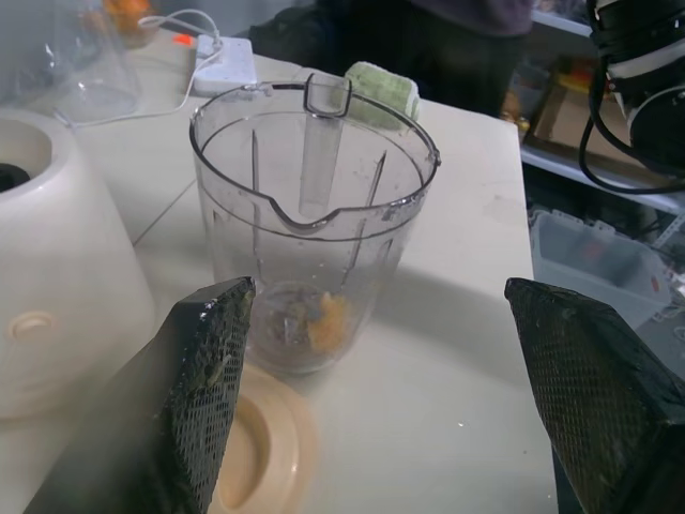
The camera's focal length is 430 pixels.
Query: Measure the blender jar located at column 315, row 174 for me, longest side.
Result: 180 millimeters
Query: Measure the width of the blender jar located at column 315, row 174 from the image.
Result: 111 millimeters
